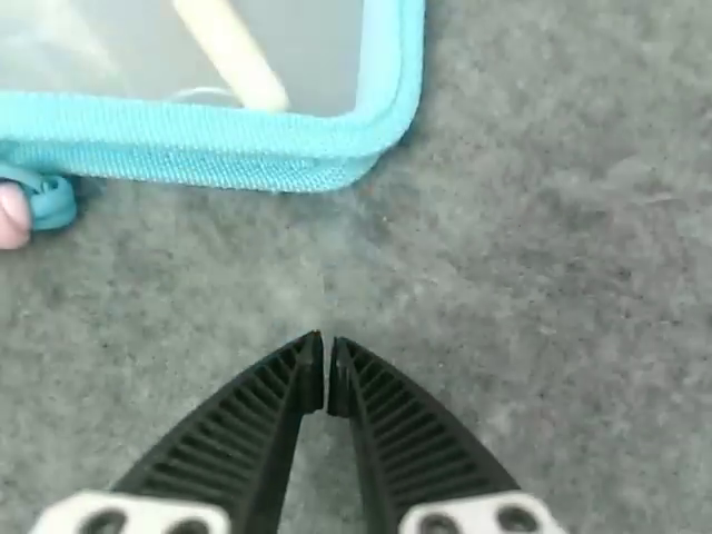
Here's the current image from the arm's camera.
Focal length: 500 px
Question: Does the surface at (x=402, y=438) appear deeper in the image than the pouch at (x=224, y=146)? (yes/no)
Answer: No.

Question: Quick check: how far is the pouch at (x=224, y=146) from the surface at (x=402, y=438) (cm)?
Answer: Around 7.3 cm.

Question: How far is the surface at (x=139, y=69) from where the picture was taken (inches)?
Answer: Around 5.5 in.

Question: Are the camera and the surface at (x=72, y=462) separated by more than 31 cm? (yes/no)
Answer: No.

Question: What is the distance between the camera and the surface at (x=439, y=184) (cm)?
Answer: Around 14.4 cm.

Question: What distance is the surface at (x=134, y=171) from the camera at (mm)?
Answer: Around 130 mm.

